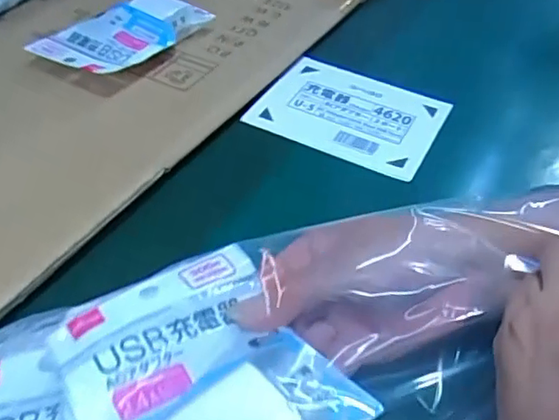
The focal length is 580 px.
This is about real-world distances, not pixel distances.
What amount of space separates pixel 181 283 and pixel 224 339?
0.116ft

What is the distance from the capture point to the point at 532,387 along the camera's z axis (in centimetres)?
19.6

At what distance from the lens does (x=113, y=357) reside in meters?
0.254

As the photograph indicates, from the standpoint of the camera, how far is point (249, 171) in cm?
44.2

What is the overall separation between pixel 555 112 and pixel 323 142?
48.3cm

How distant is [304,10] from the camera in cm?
58.2

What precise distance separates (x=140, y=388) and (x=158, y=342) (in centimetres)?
2.2

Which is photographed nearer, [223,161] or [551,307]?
[551,307]

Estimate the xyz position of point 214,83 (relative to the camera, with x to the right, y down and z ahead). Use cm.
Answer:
(-5.3, -10.8, 49.9)

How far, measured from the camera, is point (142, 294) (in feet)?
0.935

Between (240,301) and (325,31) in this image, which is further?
(325,31)

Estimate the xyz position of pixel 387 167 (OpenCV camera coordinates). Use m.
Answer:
(0.084, -0.033, 0.442)

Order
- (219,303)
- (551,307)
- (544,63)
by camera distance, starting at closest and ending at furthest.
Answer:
(551,307) → (219,303) → (544,63)

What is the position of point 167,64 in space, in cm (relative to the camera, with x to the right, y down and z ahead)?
(-9.5, -12.6, 51.2)

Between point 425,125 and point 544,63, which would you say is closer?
point 425,125

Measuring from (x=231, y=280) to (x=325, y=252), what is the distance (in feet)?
0.159

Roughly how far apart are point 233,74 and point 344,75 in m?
0.099

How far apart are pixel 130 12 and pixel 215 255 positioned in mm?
311

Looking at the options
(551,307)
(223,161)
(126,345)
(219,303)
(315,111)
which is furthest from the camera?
(315,111)

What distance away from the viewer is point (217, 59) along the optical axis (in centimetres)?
51.8

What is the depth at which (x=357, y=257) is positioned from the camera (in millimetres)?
276

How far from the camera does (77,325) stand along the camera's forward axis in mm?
274

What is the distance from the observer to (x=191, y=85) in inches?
19.21
